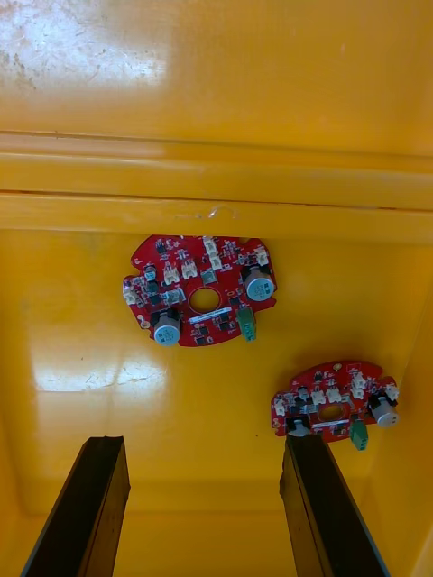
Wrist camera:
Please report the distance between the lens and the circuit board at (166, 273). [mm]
Approximately 210 mm

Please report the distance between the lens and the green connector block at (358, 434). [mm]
Approximately 268 mm

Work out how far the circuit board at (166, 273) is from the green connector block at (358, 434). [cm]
Approximately 19 cm

